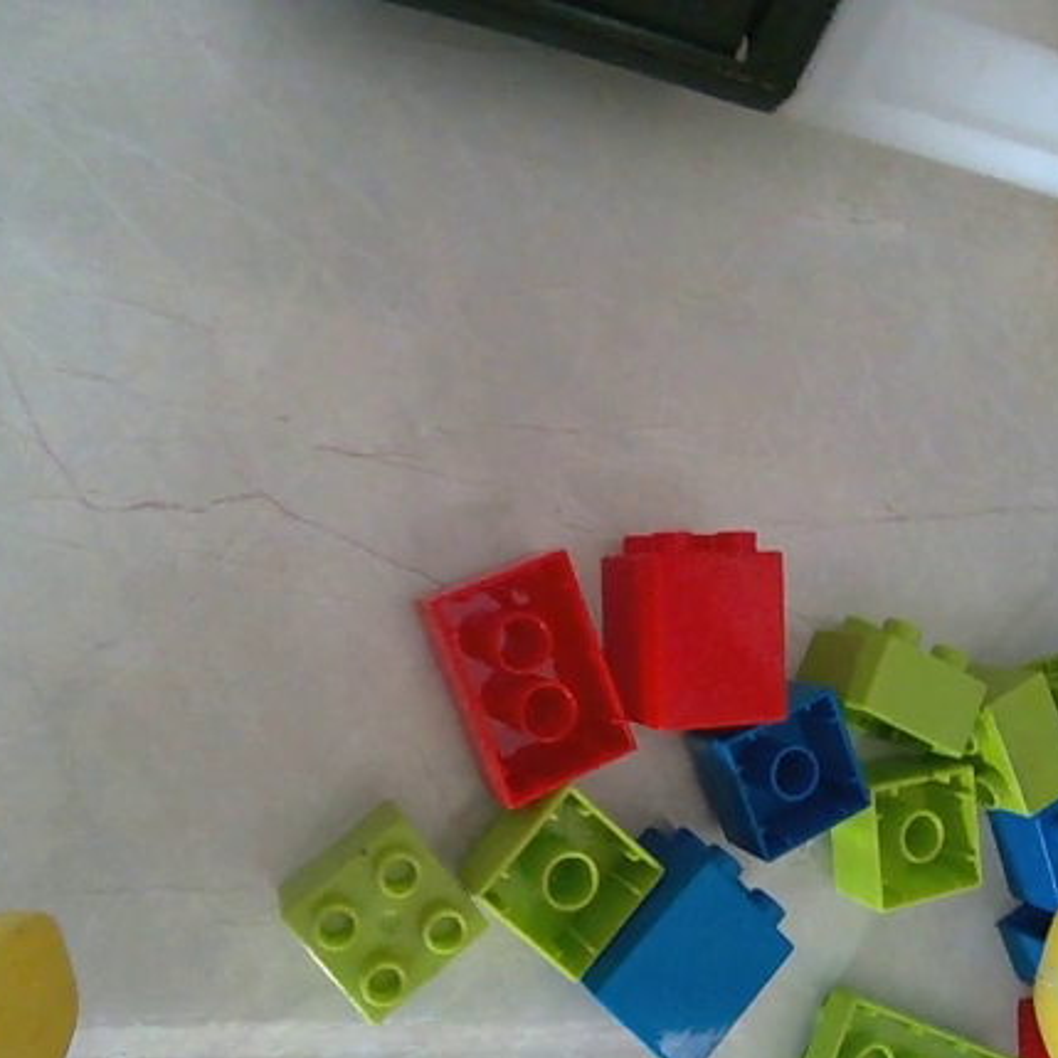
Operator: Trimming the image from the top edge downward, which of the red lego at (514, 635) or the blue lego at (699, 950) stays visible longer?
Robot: the blue lego
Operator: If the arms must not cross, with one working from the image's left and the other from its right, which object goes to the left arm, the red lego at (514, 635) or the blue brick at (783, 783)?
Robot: the red lego
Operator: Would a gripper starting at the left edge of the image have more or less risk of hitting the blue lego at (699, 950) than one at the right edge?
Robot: less
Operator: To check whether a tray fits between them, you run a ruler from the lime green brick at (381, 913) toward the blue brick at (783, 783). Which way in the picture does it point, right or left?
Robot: right
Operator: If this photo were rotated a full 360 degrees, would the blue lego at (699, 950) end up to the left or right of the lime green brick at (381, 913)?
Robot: right
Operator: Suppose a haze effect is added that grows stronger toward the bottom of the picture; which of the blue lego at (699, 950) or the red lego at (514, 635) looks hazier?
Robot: the blue lego
